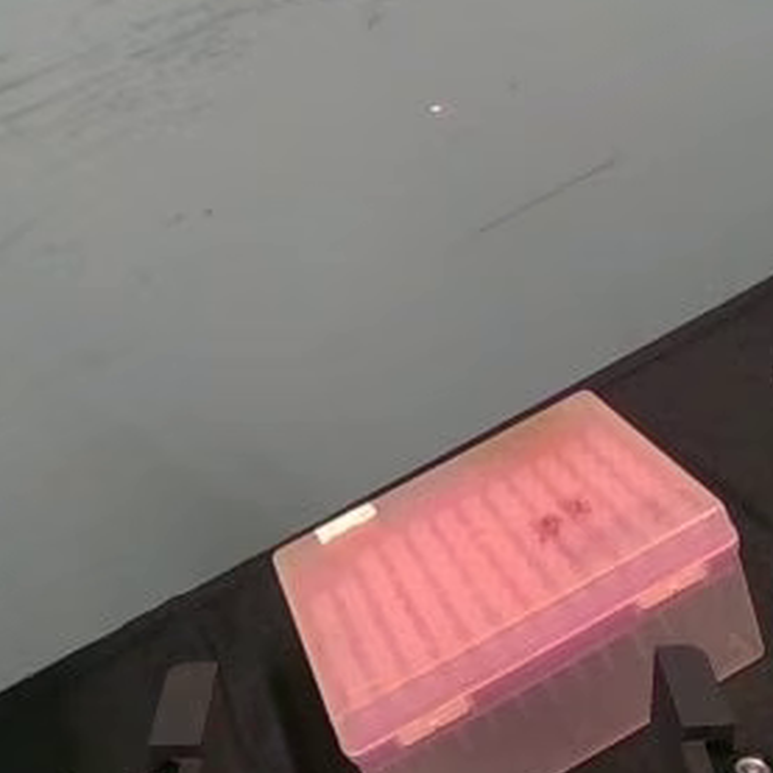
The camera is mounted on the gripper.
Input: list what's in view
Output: translucent pinkish lidded box, grey surface, black surface, dark gripper fingers
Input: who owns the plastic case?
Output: Can't tell who owns it from the photo.
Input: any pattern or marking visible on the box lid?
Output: Parallel ridges or rows show through the lid, and there are a couple of dark reddish smudges toward one side.
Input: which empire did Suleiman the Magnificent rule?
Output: the Ottoman Empire
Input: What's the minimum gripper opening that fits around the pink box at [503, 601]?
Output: 113 mm
